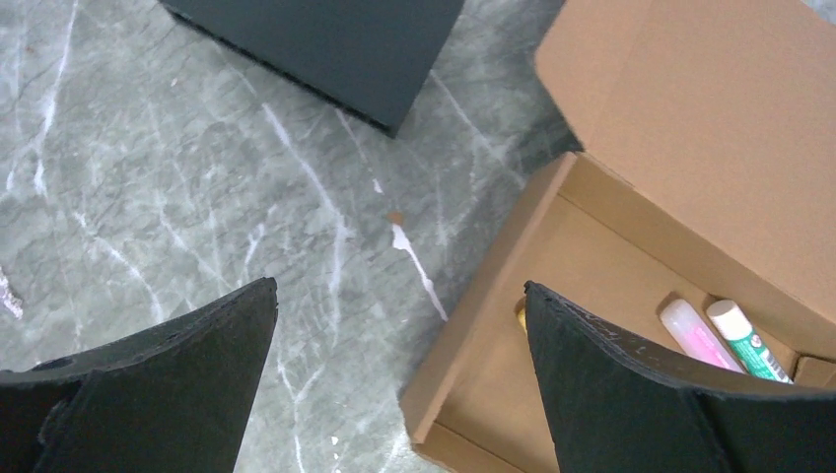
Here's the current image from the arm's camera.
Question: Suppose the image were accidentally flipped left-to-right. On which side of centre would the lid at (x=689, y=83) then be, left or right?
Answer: left

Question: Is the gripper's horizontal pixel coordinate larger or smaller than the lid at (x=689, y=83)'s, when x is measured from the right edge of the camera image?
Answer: larger

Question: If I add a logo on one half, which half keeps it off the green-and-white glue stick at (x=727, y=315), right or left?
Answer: left

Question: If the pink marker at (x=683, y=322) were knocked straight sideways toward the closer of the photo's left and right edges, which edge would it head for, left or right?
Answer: right

